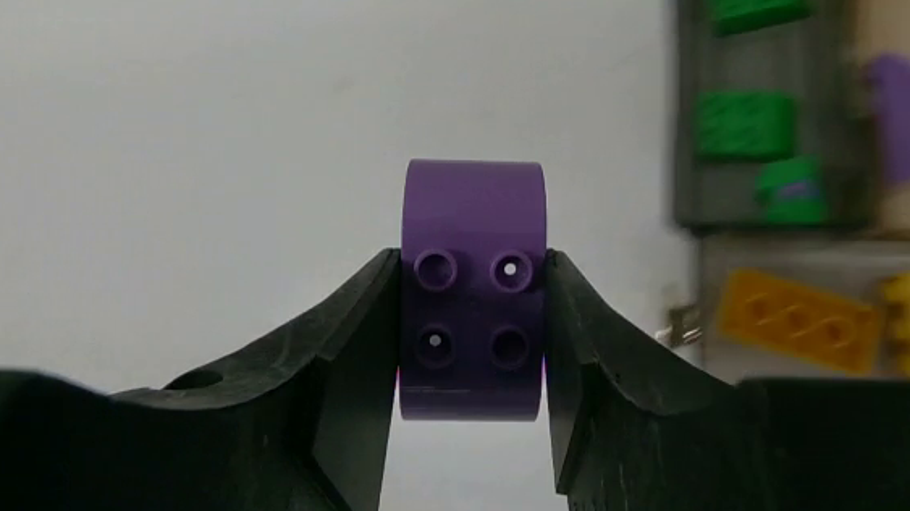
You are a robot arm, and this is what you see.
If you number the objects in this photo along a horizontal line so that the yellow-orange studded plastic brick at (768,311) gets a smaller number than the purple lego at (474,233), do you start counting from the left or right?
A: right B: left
A: right
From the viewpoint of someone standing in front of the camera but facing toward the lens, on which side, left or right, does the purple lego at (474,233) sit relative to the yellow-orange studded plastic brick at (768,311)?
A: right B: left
A: right
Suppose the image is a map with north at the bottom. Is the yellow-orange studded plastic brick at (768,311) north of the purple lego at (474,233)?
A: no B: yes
B: yes
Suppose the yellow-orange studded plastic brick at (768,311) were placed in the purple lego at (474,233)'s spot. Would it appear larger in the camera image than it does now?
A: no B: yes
B: yes
